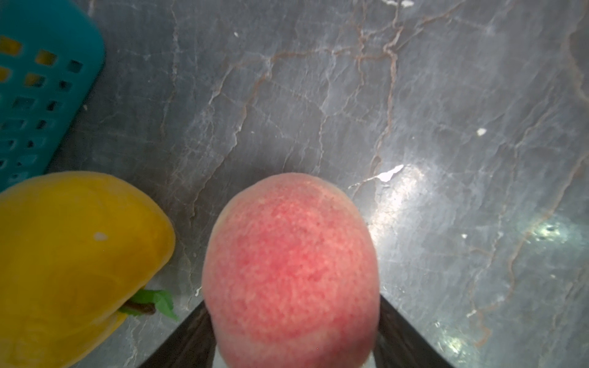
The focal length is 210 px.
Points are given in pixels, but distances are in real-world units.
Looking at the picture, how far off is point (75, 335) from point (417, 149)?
0.174 metres

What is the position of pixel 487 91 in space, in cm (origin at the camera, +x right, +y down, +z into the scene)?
(10.9, -4.9, 11.4)

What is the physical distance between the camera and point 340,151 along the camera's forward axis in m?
0.121

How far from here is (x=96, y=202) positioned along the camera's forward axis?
8.1 centimetres

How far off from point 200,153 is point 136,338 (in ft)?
0.422

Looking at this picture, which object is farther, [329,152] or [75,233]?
[329,152]

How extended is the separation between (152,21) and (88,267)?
12.0 centimetres

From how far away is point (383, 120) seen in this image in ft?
0.387

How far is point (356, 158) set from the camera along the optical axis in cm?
12.1

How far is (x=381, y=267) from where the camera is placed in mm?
130

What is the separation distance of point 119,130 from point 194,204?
0.060 metres

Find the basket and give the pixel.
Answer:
(38, 95)

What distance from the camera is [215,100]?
0.390 feet

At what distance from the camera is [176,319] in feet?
0.445

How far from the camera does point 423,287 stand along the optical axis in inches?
5.15

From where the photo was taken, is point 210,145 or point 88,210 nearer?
point 88,210

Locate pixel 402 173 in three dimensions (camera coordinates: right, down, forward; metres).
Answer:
(0.065, -0.007, 0.122)
